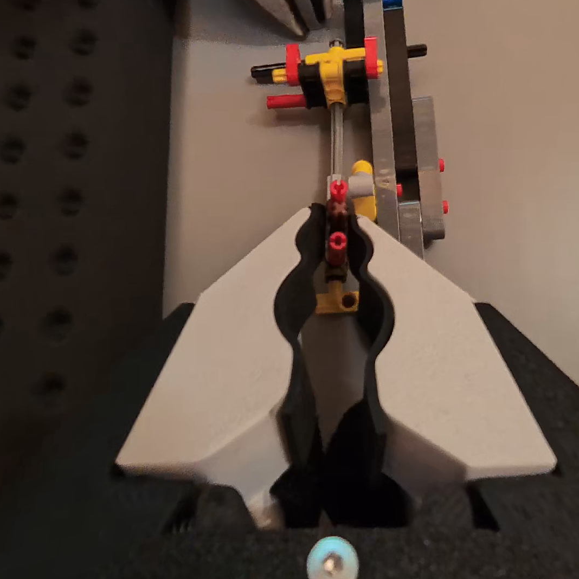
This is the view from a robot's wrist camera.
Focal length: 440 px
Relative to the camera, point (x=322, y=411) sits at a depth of 15.8 cm.
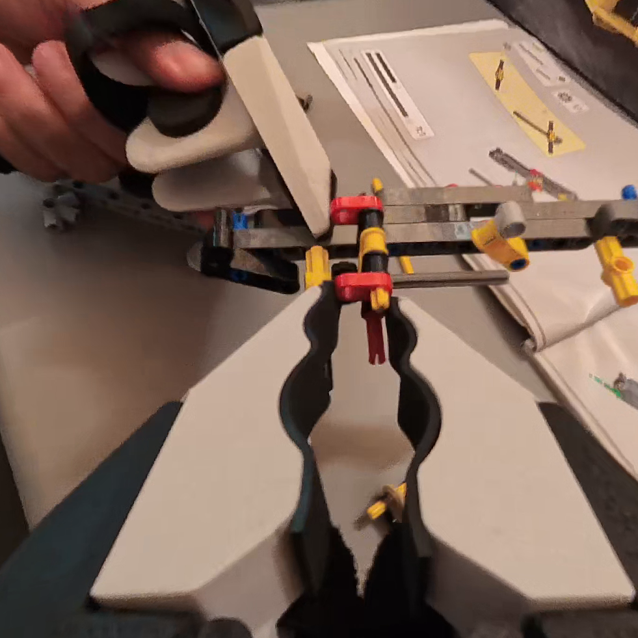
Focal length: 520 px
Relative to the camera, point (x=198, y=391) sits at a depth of 10.0 cm.
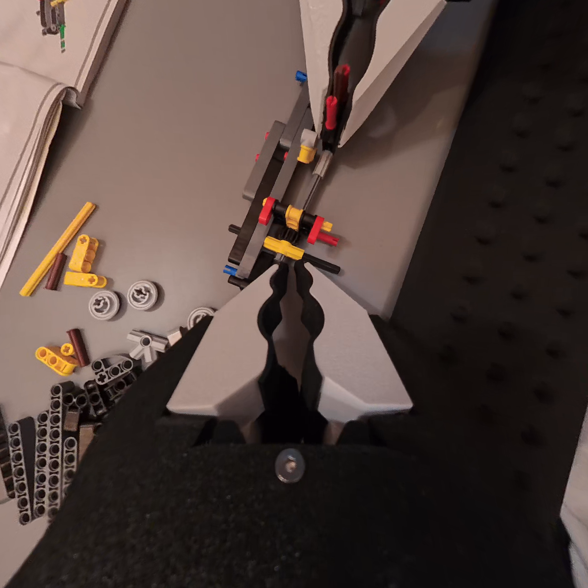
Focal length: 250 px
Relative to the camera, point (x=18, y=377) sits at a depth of 15.2 cm.
